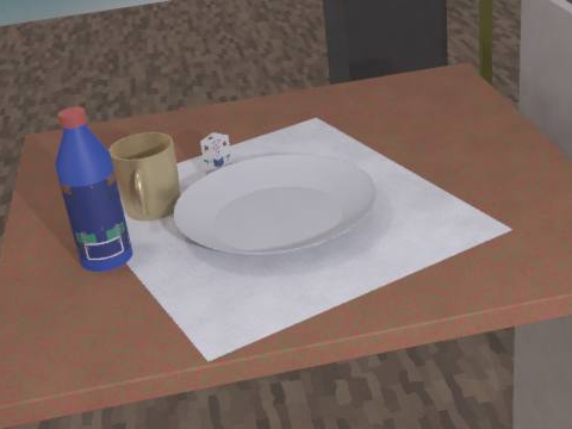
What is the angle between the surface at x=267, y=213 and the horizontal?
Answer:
0°
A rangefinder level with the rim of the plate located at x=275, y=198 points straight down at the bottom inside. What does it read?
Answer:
2.7 centimetres
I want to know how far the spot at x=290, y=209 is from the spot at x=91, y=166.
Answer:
26.9 centimetres
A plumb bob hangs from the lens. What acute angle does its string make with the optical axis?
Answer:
61°
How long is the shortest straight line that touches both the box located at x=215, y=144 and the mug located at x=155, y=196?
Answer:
5.0 centimetres
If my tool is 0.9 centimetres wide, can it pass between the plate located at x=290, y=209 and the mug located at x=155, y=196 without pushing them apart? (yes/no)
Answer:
Yes
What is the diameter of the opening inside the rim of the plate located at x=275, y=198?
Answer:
25.4 centimetres
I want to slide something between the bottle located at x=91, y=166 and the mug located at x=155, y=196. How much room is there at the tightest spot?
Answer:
3.2 centimetres
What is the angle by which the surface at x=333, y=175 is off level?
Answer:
30°
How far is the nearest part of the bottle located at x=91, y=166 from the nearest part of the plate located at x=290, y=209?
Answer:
5.8 centimetres
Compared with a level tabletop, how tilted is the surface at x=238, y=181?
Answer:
29°
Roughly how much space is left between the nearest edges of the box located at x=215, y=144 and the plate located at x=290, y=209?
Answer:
1.1 centimetres
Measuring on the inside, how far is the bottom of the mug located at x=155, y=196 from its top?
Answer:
8.9 centimetres
